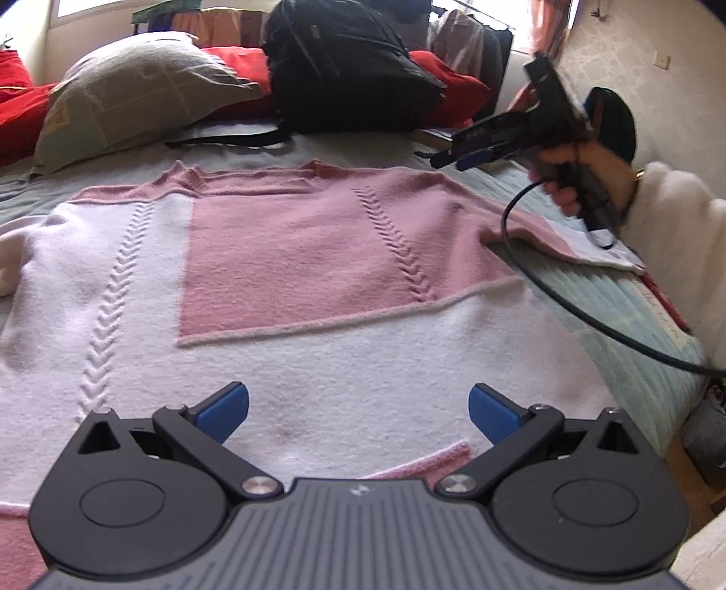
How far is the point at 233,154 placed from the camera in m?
0.439

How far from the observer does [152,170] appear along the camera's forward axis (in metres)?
0.373

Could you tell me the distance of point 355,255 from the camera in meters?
0.272

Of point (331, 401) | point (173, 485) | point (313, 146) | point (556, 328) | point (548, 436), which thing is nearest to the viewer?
point (173, 485)

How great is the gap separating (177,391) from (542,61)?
1.300 ft

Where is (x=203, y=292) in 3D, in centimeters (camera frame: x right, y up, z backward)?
(-10.5, 0.9, -21.2)

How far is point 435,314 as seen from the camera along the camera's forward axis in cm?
24.0

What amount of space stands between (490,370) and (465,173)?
462 mm

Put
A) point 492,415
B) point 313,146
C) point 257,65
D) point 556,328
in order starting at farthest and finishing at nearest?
1. point 257,65
2. point 313,146
3. point 556,328
4. point 492,415

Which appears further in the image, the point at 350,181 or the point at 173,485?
the point at 350,181

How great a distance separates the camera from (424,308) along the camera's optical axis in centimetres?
24.2

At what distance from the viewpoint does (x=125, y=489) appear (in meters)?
0.049

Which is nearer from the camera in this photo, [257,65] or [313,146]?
[313,146]

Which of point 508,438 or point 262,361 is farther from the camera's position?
point 262,361

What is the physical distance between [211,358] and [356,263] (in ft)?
0.443

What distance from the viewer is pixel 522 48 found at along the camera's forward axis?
1.507 m

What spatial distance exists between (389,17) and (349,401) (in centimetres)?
197.1

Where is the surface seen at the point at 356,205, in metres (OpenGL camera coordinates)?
(-0.003, 0.105, -0.343)

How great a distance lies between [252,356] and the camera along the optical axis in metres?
0.182

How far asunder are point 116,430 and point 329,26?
2.285 feet

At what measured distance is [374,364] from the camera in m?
0.196

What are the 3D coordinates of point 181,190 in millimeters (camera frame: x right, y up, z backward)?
(-189, 121, -308)

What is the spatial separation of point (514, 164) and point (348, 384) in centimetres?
84.9
